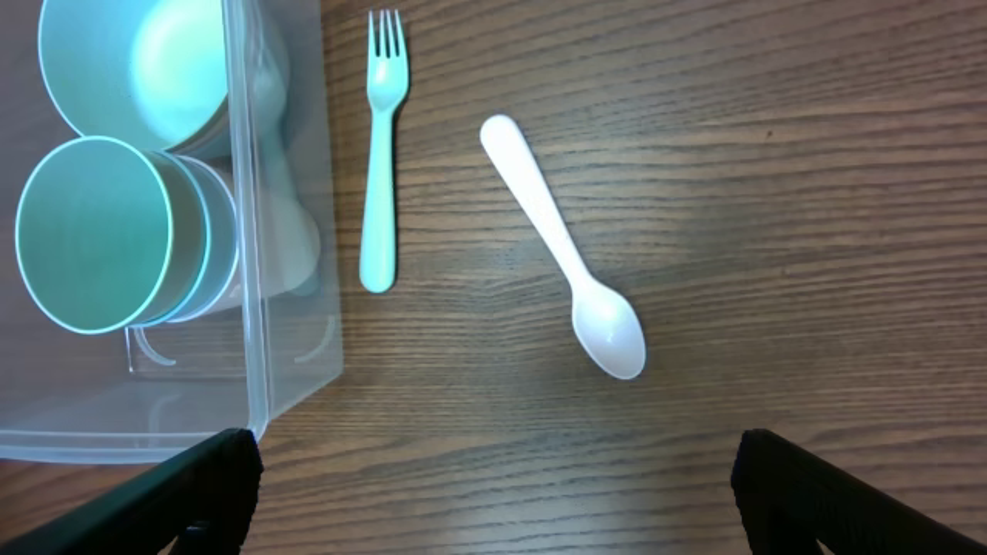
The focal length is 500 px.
What's the depth of the container at (232, 359) in this frame, in cm? 32.4 cm
How much more forward travel do the fingers need to be level with the white spoon at (605, 318), in cm? 16.1 cm
To get my fingers lined up with the white spoon at (605, 318), which way and how far do I move sideways, in cm? 6.1 cm right
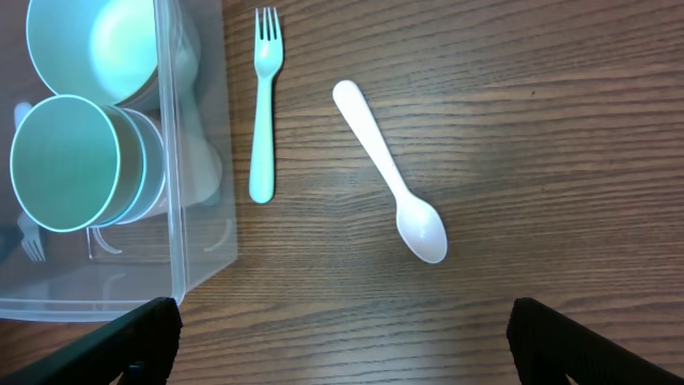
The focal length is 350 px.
What's the depth of the white spoon at (419, 222) in this frame, in cm? 26.6 cm
How much more forward travel do the fingers need to be level with the container at (120, 265), in cm? 19.7 cm
To get my fingers lined up with the white spoon at (419, 222), which way and how far do I move sideways, in cm? 6.1 cm right
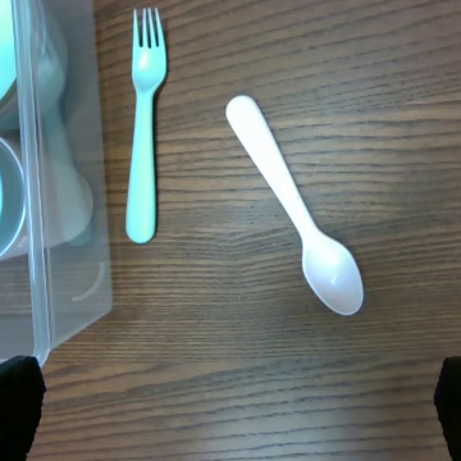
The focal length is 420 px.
What's the depth of the white spoon at (329, 264) in this frame, in cm? 26.6 cm
To get my fingers lined up with the white spoon at (329, 264), which way and how far do I move sideways, in cm? 6.1 cm right
